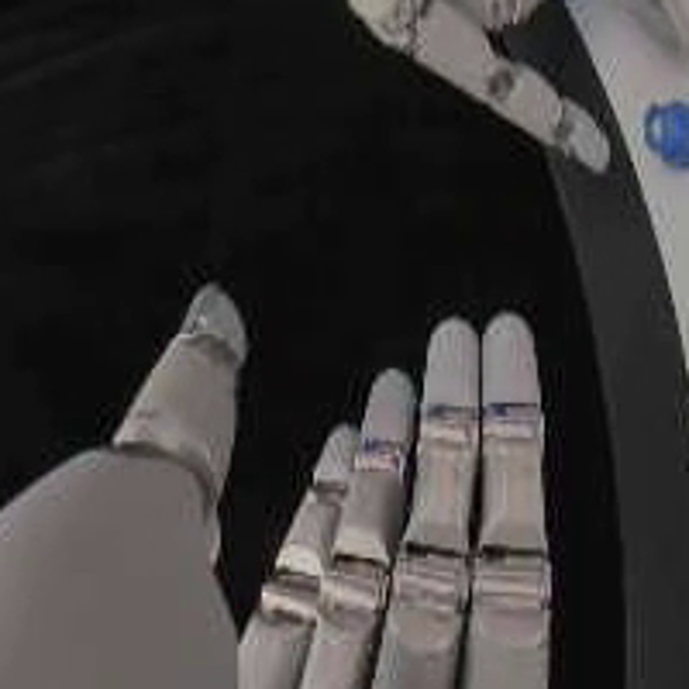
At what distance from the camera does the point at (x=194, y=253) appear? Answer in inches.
28.1 in.

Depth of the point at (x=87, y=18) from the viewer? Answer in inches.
41.3 in.

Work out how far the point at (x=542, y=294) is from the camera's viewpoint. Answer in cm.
67.7 cm.

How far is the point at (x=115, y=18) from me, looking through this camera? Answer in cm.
103.4 cm.

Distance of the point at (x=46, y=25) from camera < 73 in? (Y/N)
Y.

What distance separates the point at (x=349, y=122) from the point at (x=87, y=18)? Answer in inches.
31.4 in.

